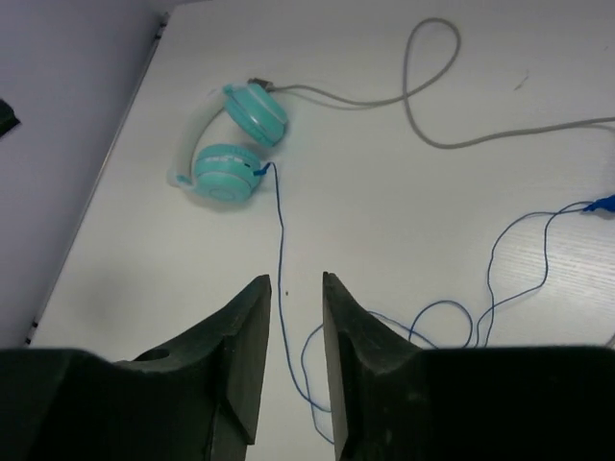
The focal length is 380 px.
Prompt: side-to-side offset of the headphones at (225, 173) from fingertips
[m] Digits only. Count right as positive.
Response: -0.095

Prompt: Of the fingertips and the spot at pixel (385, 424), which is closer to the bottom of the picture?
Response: the spot at pixel (385, 424)

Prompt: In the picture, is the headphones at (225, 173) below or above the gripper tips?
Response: above

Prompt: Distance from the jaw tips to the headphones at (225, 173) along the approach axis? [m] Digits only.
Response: 0.270

